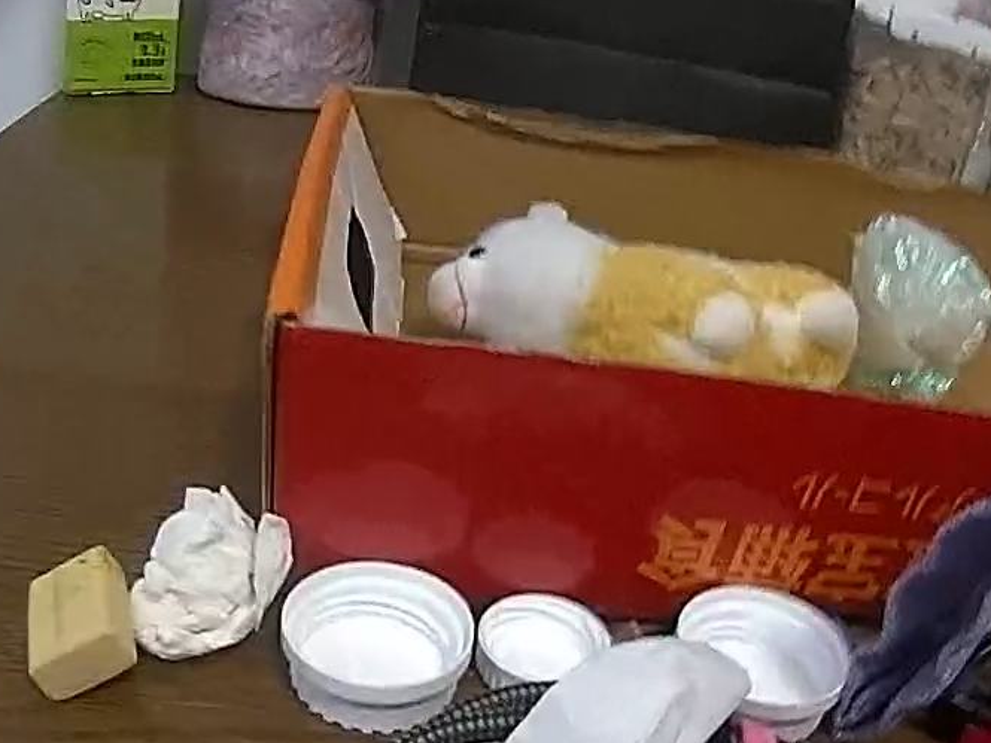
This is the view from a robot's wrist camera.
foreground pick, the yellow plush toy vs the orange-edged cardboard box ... the orange-edged cardboard box
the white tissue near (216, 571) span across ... 1 inch
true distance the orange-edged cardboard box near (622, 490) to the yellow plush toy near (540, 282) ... 4 inches
